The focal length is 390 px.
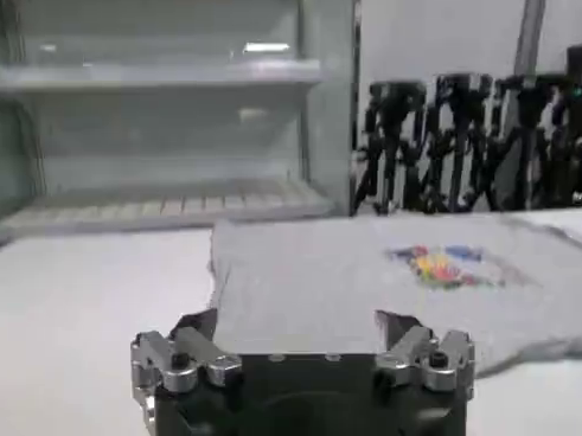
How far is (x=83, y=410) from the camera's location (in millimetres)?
296

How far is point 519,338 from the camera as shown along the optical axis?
38.1 centimetres

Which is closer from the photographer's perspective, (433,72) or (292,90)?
(292,90)

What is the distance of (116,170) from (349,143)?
818 mm

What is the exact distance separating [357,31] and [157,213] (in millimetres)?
680

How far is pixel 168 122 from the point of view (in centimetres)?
132.3

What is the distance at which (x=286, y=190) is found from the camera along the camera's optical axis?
128.5 centimetres

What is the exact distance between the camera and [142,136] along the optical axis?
131.6 centimetres

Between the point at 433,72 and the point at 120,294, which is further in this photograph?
the point at 433,72

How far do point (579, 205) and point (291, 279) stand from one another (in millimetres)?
1209

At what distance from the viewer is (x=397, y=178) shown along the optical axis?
4.098ft

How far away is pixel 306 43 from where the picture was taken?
1.300 m

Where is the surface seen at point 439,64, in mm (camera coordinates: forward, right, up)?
(1740, 645, 670)

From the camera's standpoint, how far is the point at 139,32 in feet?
4.119

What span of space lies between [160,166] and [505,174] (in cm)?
132.3

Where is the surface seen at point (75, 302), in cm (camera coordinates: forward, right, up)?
(45.9, -26.2, -10.3)

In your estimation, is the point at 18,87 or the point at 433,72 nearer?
the point at 18,87
